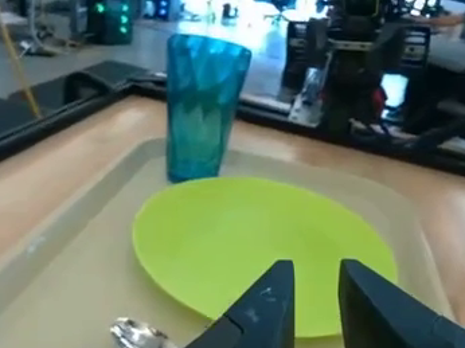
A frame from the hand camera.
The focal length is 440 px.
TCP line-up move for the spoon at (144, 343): Left: 9 centimeters, down: 12 centimeters
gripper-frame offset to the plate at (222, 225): Left: 6 centimeters, down: 11 centimeters, forward: 31 centimeters
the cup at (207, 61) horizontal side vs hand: Left
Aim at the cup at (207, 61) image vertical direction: Up
